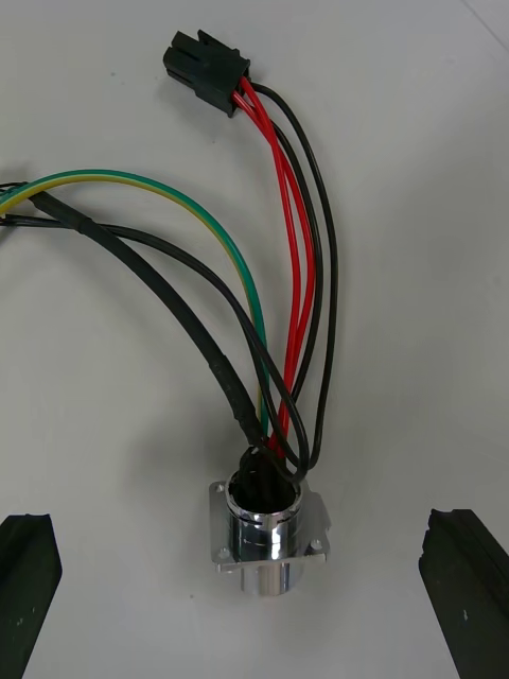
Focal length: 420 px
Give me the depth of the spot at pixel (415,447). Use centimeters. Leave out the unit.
13.4
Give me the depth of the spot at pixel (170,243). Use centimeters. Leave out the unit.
13.4
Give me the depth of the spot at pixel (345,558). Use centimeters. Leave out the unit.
13.6
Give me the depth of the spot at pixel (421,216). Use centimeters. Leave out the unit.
13.2
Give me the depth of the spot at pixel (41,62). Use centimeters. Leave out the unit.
13.2
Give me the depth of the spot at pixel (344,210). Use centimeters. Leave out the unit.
13.3
